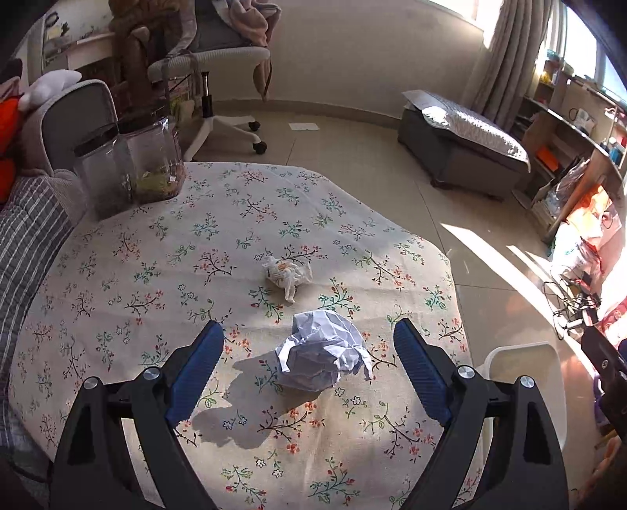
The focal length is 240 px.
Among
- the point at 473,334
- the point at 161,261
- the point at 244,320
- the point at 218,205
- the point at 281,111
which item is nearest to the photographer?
the point at 244,320

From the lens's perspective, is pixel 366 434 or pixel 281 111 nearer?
pixel 366 434

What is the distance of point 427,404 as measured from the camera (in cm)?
7.0

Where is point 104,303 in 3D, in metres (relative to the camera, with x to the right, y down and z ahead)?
(-0.267, 0.057, 0.226)

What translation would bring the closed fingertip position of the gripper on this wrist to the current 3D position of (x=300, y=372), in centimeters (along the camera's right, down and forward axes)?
(-0.6, 5.1, 4.1)

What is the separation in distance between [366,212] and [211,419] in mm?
390

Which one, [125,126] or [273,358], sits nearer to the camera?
[273,358]

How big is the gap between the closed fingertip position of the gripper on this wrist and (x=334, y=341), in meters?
0.037

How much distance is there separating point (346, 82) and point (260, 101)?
604 millimetres

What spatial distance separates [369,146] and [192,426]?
134.4cm

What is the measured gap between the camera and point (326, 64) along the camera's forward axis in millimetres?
1195

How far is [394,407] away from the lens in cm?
19.0

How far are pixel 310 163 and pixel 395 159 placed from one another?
46.7 cm

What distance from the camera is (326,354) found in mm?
151

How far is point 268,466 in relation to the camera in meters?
0.152

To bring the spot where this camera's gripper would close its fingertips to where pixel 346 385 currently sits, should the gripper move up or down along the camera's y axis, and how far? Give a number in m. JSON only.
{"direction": "down", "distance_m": 0.084}

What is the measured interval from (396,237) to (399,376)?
213 millimetres

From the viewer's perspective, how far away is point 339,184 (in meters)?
0.896

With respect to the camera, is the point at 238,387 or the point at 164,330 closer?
the point at 238,387

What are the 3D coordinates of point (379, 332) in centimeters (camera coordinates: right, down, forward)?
(7.4, 7.7, 23.9)

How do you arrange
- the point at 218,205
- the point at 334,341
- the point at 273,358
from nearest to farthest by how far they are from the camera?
the point at 334,341, the point at 273,358, the point at 218,205

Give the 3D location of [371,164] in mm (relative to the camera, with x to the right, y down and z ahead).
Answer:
(287, -439, 1033)

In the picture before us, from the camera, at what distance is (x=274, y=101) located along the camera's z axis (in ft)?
4.609

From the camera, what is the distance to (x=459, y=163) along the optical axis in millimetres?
861

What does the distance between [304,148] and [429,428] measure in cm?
115.8

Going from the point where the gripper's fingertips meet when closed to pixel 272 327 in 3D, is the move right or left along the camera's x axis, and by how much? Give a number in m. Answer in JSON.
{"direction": "left", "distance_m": 0.037}

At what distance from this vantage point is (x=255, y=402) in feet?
0.630
